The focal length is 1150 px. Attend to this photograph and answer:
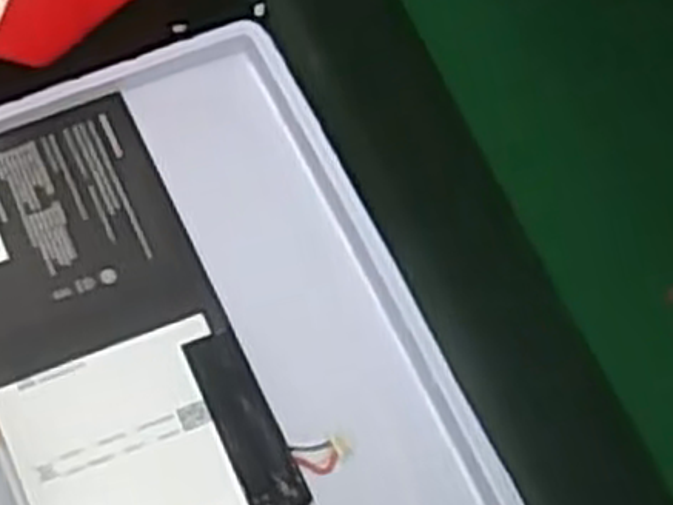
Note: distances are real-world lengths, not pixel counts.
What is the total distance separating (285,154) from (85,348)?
10.6 centimetres

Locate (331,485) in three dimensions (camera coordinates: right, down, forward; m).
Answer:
(-0.001, 0.080, 0.398)

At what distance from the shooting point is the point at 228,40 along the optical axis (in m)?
0.46

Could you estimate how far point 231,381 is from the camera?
16.05 inches

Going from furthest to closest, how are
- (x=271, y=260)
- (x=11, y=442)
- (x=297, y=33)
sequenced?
(x=297, y=33) > (x=271, y=260) > (x=11, y=442)

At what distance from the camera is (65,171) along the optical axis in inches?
16.99

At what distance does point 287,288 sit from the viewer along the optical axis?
1.385 feet

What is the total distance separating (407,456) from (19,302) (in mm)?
148

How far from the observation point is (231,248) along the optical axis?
42.6 centimetres

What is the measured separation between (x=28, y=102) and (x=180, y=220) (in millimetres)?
76

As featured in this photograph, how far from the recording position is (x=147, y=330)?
410mm

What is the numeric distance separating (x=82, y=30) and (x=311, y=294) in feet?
0.48

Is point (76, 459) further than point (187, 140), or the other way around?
point (187, 140)

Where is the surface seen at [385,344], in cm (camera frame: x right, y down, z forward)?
(1.7, 3.3, 41.6)

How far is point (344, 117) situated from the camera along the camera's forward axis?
0.48 meters

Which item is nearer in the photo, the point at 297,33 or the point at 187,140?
the point at 187,140

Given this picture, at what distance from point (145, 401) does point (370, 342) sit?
0.270 feet

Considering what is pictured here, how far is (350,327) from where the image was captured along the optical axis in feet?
1.37

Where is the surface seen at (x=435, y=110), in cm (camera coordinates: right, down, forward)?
(3.7, -5.5, 47.6)

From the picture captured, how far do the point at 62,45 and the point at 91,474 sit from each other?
176 mm

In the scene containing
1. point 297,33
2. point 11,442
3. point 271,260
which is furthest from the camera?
point 297,33

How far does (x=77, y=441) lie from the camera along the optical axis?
38.9 centimetres

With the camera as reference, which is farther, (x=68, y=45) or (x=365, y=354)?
(x=68, y=45)
